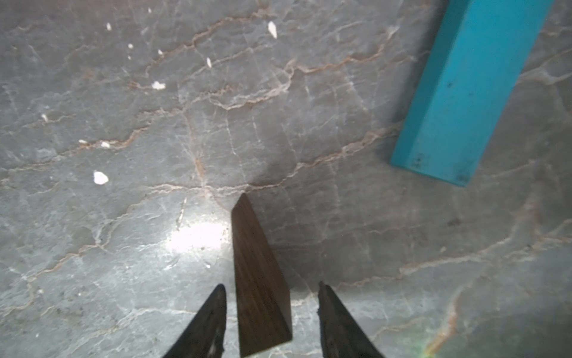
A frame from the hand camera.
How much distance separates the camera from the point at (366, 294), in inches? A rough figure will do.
4 inches
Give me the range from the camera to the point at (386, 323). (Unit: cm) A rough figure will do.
12 centimeters
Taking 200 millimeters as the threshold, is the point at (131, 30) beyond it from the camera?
no
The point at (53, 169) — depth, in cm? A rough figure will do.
10 centimeters
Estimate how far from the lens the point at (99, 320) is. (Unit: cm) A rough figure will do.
12 centimeters
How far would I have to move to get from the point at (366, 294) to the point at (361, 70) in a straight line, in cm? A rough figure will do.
11 centimeters
